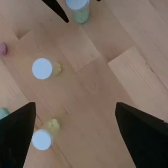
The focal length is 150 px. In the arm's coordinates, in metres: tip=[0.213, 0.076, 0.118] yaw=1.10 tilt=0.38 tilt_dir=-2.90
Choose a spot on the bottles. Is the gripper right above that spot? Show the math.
Bottles: pixel (42, 68)
Going straight down, the gripper lands at: (91, 89)
Error right in the picture: about -0.056 m
Error up in the picture: about 0.030 m
Picture right, in the arm's axes = (cos(yaw), sin(yaw)) = (cos(1.10), sin(1.10)) = (0.454, 0.891)
Picture up, in the arm's axes = (-sin(yaw), cos(yaw)) = (-0.891, 0.454)
Move = error right * picture right + error up * picture up = -0.056 * (0.454, 0.891) + 0.030 * (-0.891, 0.454) = (-0.052, -0.036) m
Goal = tip + move = (0.213, 0.076) + (-0.052, -0.036) = (0.161, 0.040) m
Distance to move = sqrt((-0.052)^2 + (-0.036)^2) = 0.063 m
Lined up (within 0.02 m)? 0.063 >= 0.02, so no
